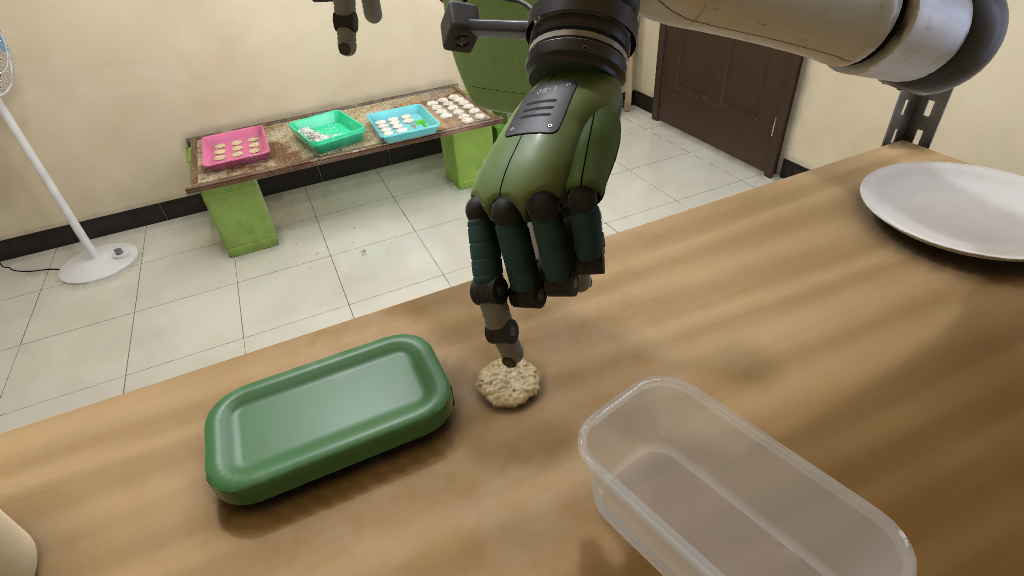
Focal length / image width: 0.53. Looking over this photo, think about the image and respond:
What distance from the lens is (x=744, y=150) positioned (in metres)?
2.922

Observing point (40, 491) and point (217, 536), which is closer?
point (217, 536)

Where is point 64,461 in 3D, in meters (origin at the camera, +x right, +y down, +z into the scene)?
(-0.328, 0.127, 0.408)

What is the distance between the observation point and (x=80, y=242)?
9.055 feet

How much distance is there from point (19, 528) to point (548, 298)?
408 mm

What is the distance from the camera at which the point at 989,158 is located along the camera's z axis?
6.419 feet

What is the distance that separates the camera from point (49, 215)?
2655 millimetres

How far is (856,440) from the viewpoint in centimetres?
37.7

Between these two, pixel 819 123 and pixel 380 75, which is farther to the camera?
pixel 380 75

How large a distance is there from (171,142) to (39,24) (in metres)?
0.632

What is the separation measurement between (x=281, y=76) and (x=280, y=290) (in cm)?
115.9

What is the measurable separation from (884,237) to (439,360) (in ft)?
1.514

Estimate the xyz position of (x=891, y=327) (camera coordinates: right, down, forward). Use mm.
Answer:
(314, 33, 460)

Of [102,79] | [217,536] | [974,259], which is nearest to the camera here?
[217,536]

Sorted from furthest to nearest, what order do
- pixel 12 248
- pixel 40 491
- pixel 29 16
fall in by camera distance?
pixel 12 248 → pixel 29 16 → pixel 40 491

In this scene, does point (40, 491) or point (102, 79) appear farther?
point (102, 79)

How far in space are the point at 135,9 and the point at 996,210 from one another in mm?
2999

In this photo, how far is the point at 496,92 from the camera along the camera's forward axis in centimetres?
88.4

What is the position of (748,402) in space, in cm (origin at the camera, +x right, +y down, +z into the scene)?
(17.4, 8.4, 40.9)

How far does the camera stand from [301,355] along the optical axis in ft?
1.579

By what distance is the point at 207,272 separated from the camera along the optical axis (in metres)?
2.469

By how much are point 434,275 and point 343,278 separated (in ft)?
1.284

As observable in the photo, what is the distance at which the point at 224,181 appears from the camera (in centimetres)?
232.2
